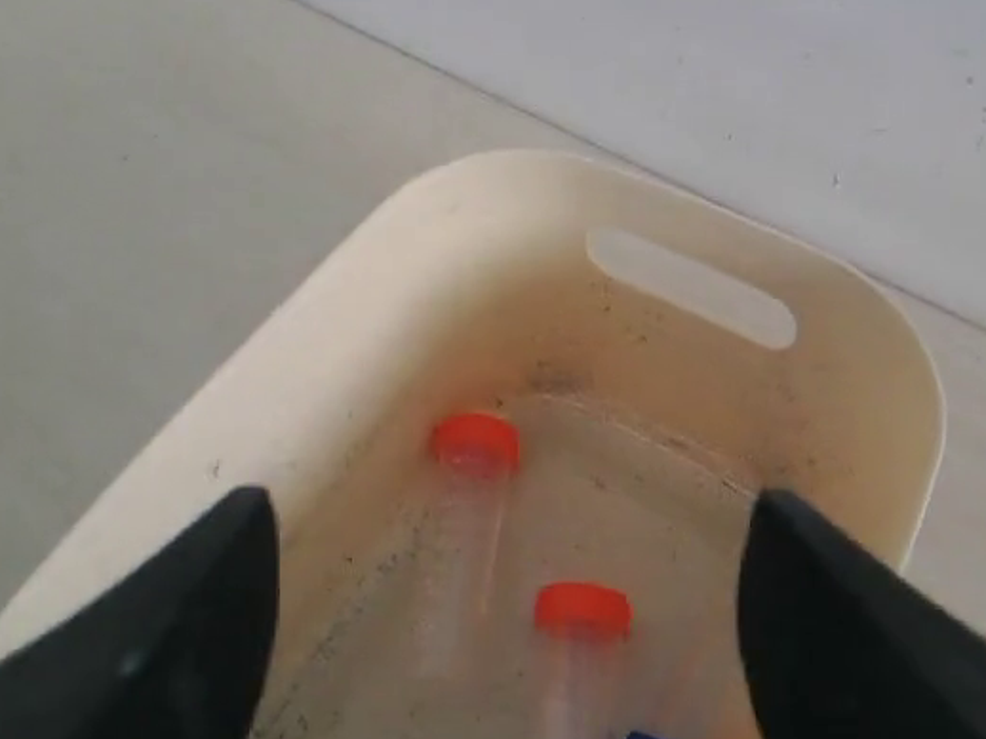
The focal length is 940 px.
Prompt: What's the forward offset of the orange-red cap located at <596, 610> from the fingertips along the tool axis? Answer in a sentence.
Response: Measured along the approach axis, the fingertips are short of the orange-red cap located at <596, 610> by 17.8 cm.

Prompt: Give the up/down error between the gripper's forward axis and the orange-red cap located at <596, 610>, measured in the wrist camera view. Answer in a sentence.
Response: Aligning the fingers with the orange-red cap located at <596, 610>, as seen in the wrist camera, takes a vertical move of 15.0 cm down.

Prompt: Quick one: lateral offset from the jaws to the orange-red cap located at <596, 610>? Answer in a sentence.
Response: In the left-right direction, the orange-red cap located at <596, 610> is displaced from the claw by 3.0 cm right.

